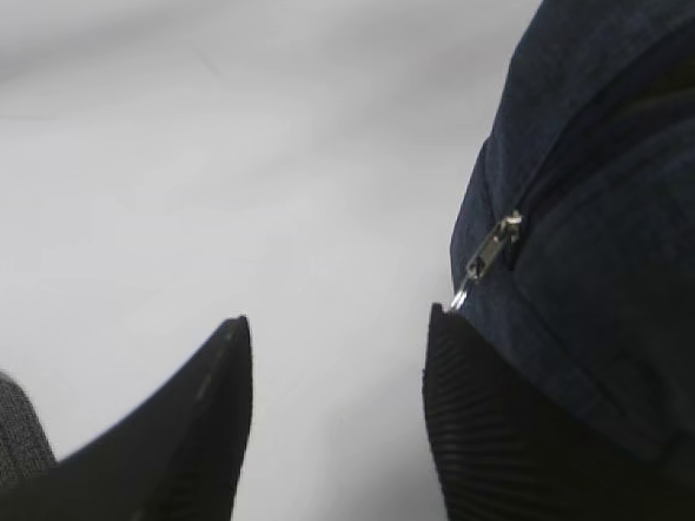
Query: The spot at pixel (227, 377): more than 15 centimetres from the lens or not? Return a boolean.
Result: false
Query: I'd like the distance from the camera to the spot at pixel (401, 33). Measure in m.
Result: 0.367 metres
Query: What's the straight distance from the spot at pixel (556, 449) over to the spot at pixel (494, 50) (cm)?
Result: 32.3 centimetres
